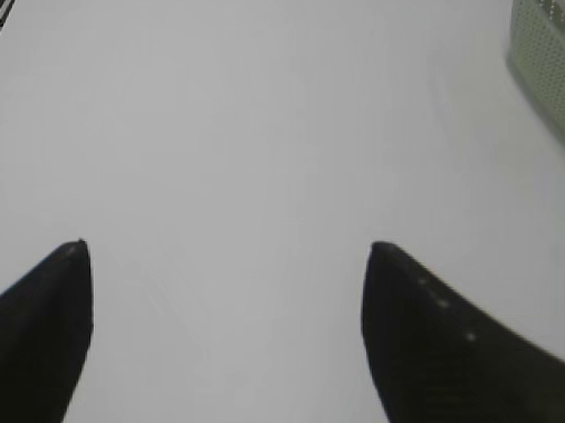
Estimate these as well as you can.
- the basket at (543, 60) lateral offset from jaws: right 0.21 m
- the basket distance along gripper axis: 0.26 m
